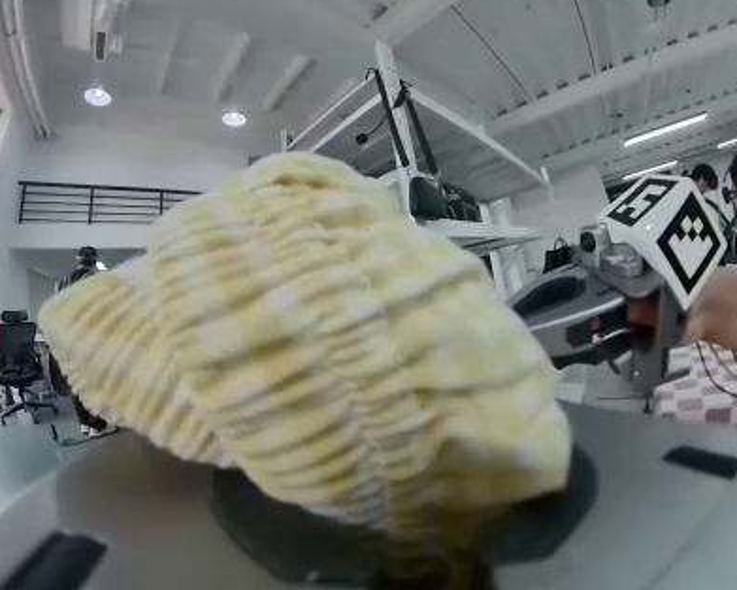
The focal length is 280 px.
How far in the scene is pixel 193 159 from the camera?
223.75 inches

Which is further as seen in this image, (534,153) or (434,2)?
(534,153)

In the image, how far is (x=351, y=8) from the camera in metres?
1.14

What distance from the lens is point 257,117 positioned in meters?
6.55

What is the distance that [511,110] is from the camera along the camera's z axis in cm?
247.2

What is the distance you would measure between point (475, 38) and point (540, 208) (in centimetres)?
426.2

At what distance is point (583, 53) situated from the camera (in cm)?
147.6

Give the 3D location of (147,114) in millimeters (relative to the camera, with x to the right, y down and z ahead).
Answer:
(-5244, -3830, 4824)

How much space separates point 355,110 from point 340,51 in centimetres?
88.0

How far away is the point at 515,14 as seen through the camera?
3.826ft

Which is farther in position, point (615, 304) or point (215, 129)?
point (215, 129)

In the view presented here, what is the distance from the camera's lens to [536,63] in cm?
167.4

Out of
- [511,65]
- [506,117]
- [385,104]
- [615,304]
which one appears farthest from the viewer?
[506,117]

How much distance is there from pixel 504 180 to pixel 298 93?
6629 mm

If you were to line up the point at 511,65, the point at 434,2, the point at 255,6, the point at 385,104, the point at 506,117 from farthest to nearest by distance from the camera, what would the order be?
the point at 506,117 → the point at 511,65 → the point at 434,2 → the point at 255,6 → the point at 385,104

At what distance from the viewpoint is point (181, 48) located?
12.297ft

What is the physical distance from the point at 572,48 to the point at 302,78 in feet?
19.62

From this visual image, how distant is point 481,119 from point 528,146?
1661 millimetres

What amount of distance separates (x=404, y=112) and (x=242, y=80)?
6956 mm

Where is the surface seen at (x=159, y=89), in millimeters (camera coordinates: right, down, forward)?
(-5033, -4415, 4694)

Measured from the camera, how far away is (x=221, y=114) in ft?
19.51

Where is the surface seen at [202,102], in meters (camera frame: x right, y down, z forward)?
(-4.355, -4.603, 5.606)

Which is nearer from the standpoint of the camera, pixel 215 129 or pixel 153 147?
pixel 153 147
